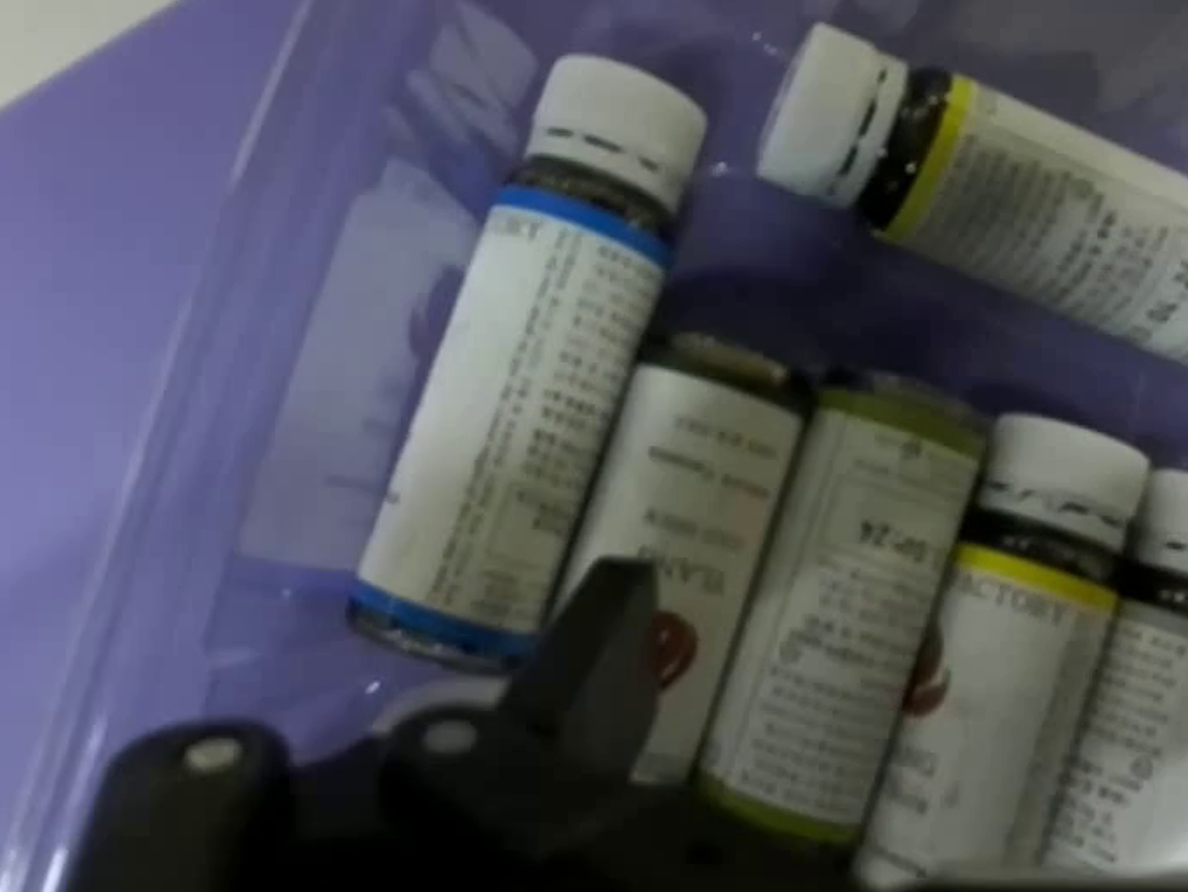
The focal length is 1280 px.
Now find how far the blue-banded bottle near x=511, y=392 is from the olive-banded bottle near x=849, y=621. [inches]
The olive-banded bottle near x=849, y=621 and the blue-banded bottle near x=511, y=392 sit about 2.0 in from each other.

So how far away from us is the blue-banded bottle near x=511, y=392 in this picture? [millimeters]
The blue-banded bottle near x=511, y=392 appears at a camera distance of 156 mm.

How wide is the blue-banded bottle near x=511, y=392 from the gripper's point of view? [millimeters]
The span of the blue-banded bottle near x=511, y=392 from edge to edge is 23 mm.

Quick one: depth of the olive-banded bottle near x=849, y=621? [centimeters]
The estimated depth of the olive-banded bottle near x=849, y=621 from the camera is 15.9 cm.

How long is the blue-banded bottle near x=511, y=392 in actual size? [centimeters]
The longest visible dimension of the blue-banded bottle near x=511, y=392 is 7.8 cm.

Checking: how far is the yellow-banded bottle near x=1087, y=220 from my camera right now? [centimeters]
Measured from the camera, the yellow-banded bottle near x=1087, y=220 is 17.1 cm away.

